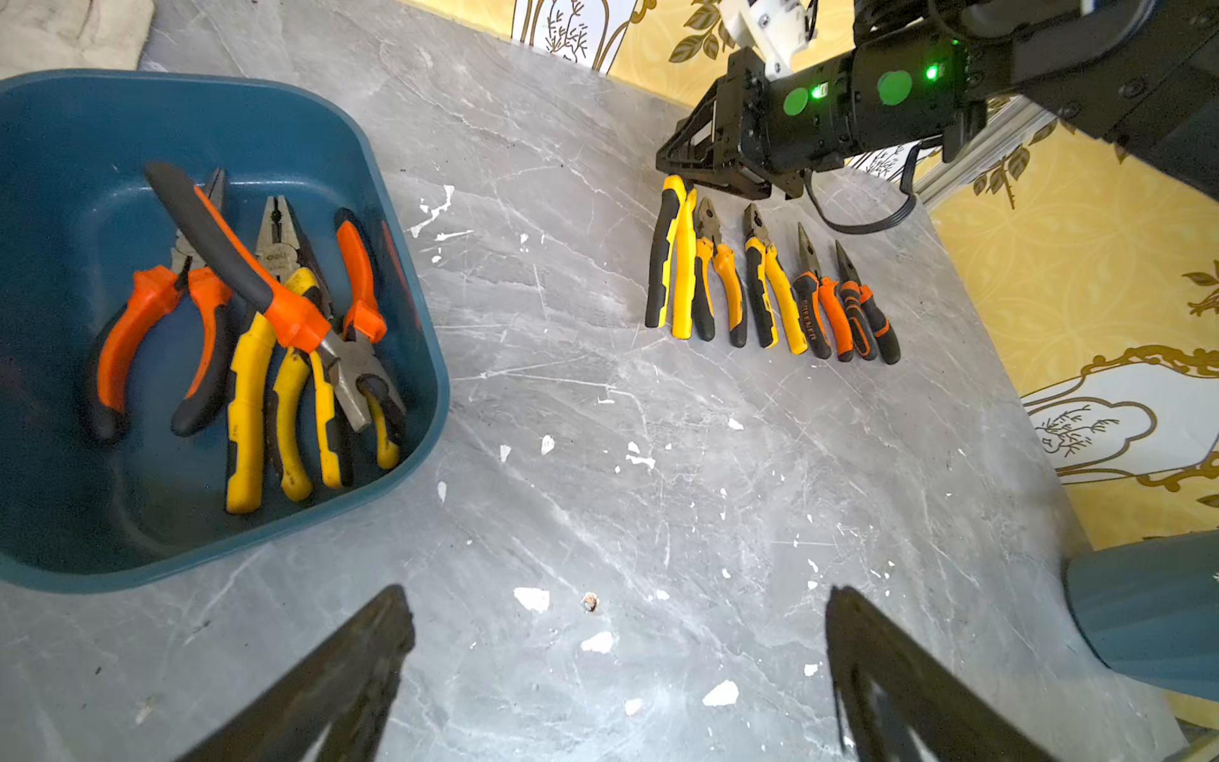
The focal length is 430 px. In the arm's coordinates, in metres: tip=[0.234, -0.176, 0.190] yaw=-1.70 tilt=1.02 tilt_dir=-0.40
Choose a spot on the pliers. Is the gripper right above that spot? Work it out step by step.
Pliers: at (302, 329)
Spot straight below the gripper: (487, 612)
Gap right in the picture ~ -0.116 m
Gap up in the picture ~ 0.120 m
Picture right, in the arm's axes = (cos(yaw), sin(yaw)) = (cos(-1.70), sin(-1.70)) = (-0.129, -0.992)
Picture up, in the arm's axes = (-sin(yaw), cos(yaw)) = (0.992, -0.129)
Move = gap right * picture right + gap up * picture up = -0.116 * (-0.129, -0.992) + 0.120 * (0.992, -0.129) = (0.134, 0.100) m
Goal = tip + move = (0.234, -0.176) + (0.134, 0.100) = (0.368, -0.076) m
Length of the move = sqrt(0.134**2 + 0.100**2) = 0.167 m
Lined up (within 0.02 m)? 0.167 >= 0.02, so no
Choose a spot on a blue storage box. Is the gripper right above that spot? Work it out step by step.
Blue storage box: at (116, 517)
Spot straight below the gripper: (487, 612)
Gap right in the picture ~ -0.173 m
Gap up in the picture ~ 0.037 m
Picture right, in the arm's axes = (cos(yaw), sin(yaw)) = (cos(-1.70), sin(-1.70)) = (-0.129, -0.992)
Picture up, in the arm's axes = (-sin(yaw), cos(yaw)) = (0.992, -0.129)
Move = gap right * picture right + gap up * picture up = -0.173 * (-0.129, -0.992) + 0.037 * (0.992, -0.129) = (0.059, 0.167) m
Goal = tip + move = (0.234, -0.176) + (0.059, 0.167) = (0.293, -0.009) m
Length of the move = sqrt(0.059**2 + 0.167**2) = 0.177 m
Lined up (within 0.02 m)? 0.177 >= 0.02, so no
